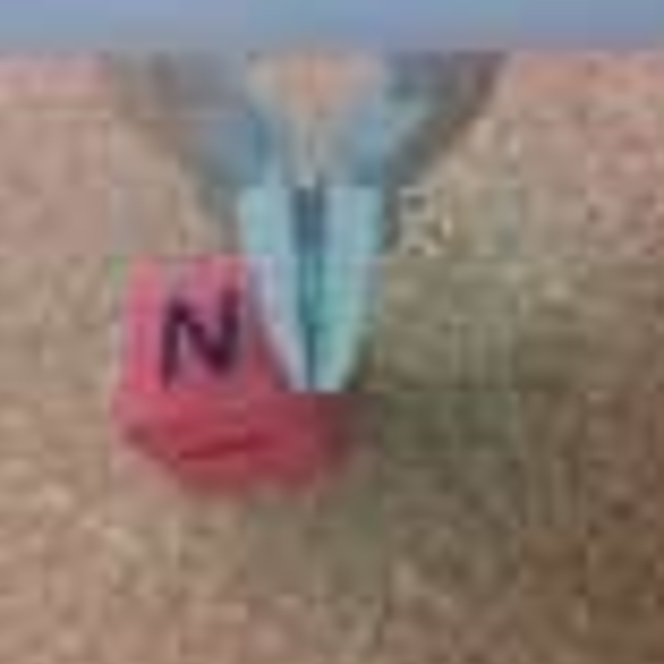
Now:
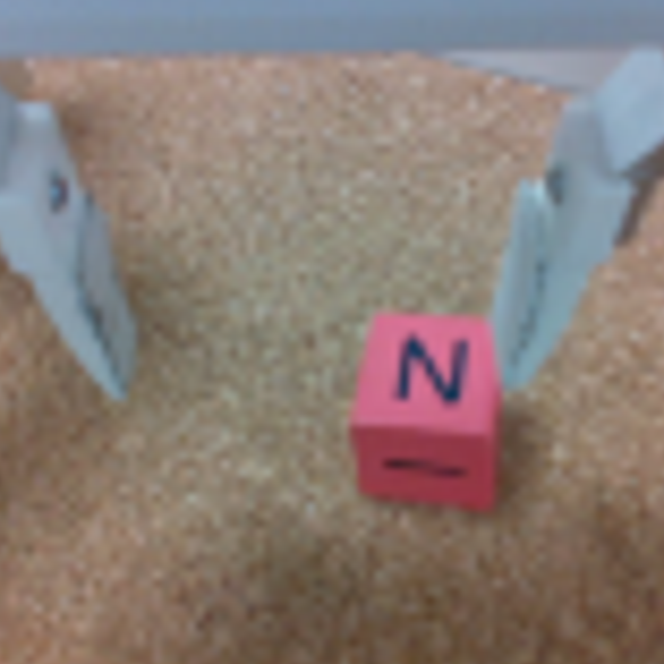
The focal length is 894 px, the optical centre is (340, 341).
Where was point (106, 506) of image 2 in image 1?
out of view
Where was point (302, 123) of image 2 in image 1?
[56, 80]
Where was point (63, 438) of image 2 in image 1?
out of view
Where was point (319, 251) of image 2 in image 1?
[92, 223]
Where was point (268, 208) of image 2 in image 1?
[32, 190]
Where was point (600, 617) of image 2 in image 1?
[440, 564]
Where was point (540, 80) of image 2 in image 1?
out of view
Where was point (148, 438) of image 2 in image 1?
out of view
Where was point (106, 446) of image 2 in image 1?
out of view
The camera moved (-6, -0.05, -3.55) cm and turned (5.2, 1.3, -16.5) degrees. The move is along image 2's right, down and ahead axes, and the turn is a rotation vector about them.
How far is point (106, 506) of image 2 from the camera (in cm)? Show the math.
In image 1: out of view, so can't triangulate
Estimated depth ≈ 24.0 cm
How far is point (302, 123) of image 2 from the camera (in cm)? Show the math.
In image 1: (56, 80)
Lens distortion: small
Without the rotation = (56, 80) rotated by (-5.2, -1.3, 16.5) degrees = (114, 93)
Disparity in x = 114 - 302 = -188 px
Pixels from centre = 114 - 340 = -226 px
Depth = (focal length × move right - pixels from centre × move ahead) / disparity = (894 × (-6) - (-226) × (-3.55)) / (-188) = (-5364 - 802.3) / (-188) = -6166.3 / (-188) = 32.8 cm
